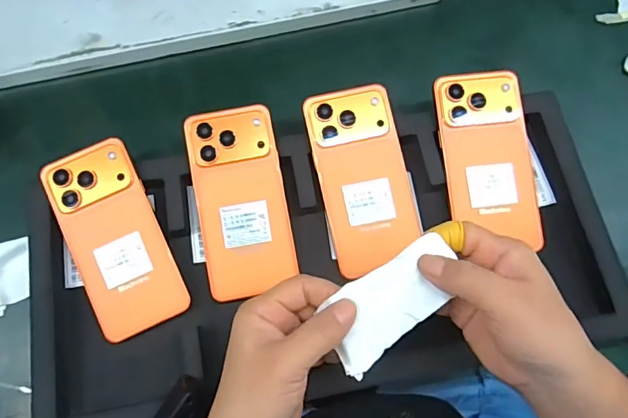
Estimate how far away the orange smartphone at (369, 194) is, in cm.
41.0
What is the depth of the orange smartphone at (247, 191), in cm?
40.5
